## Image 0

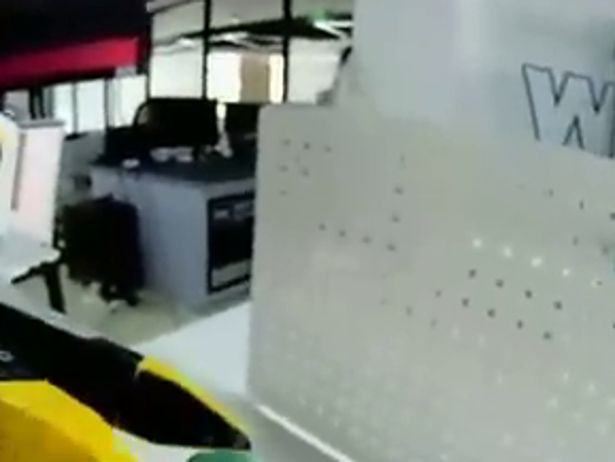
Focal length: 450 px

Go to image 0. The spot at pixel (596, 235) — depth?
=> Approximately 284 mm.
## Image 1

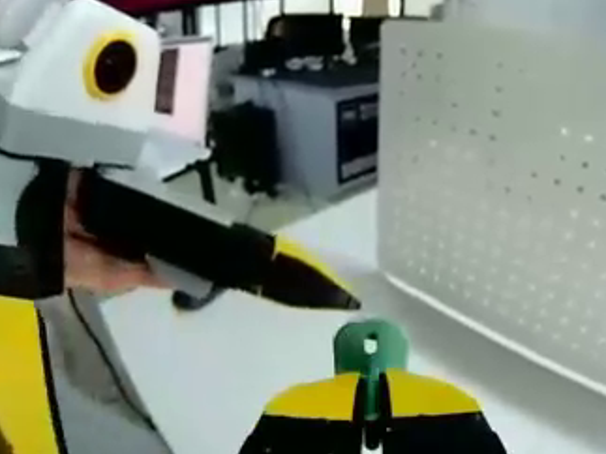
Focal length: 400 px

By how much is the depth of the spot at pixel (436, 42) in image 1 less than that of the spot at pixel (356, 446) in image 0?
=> 71 mm.
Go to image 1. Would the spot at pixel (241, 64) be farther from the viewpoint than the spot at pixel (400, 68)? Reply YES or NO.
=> YES.
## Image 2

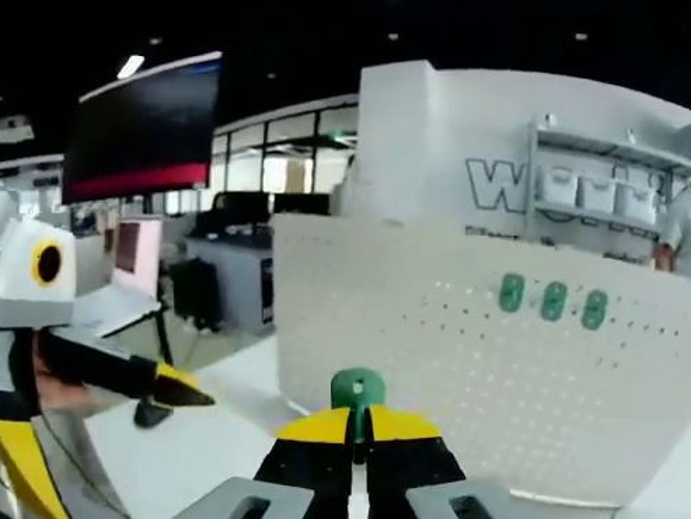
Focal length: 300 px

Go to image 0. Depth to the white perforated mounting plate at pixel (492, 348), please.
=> Approximately 348 mm.
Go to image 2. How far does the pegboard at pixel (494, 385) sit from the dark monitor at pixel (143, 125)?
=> Approximately 896 mm.
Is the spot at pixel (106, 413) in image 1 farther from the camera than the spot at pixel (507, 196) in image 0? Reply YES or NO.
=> YES.
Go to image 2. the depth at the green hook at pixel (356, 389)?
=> Approximately 118 mm.
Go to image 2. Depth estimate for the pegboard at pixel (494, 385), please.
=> Approximately 310 mm.
